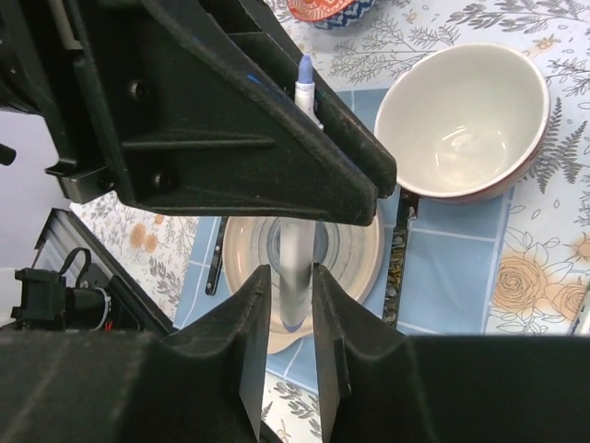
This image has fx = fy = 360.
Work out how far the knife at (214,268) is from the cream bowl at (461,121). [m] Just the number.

0.306

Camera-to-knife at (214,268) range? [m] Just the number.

0.437

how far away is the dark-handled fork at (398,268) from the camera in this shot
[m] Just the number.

0.316

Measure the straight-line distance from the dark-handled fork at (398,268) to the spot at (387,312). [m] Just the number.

0.039

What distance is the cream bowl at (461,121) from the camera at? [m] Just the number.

0.296

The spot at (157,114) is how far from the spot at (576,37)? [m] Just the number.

0.336

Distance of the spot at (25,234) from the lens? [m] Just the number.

0.721

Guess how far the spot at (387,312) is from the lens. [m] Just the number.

0.313

